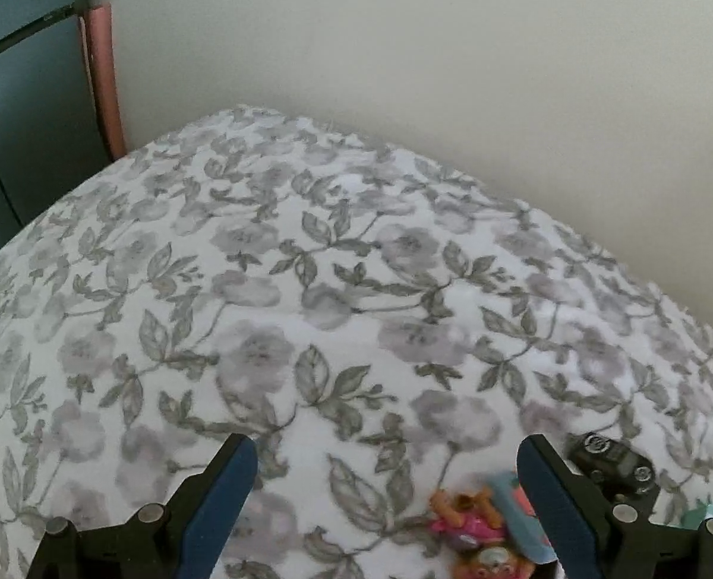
Give the range difference of the spot at 288,240 relative to the spot at 573,405.
115 millimeters
I need the actual distance from the spot at 533,405 to the spot at 97,264, not the on-screen one.
461 millimeters
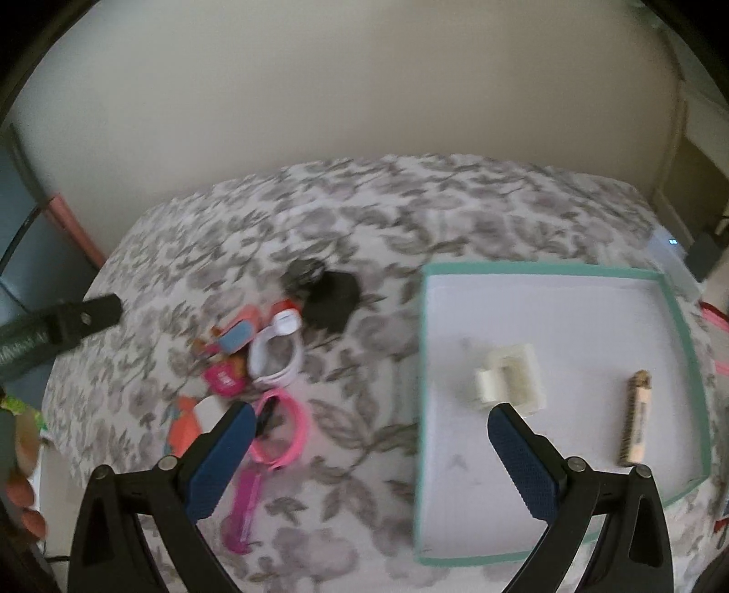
Give the range difference of the spot at 423,139 relative to the spot at 592,296.
200 millimeters
I need the actual distance from the spot at 326,457 to the spot at 592,296, not the on-screen one.
290 millimeters
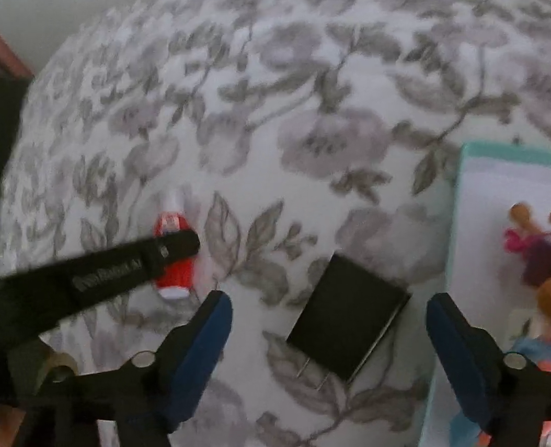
I need the actual distance from the spot at 195,264 to the spot at 155,325, not the on-screen one.
53 millimeters
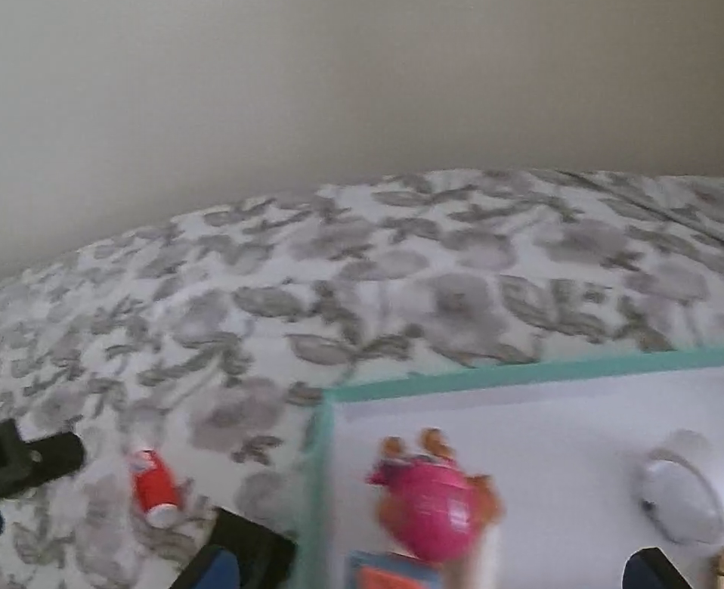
I need the actual distance from the spot at 321,550 to the spot at 672,452, not the on-screen one.
173 millimeters
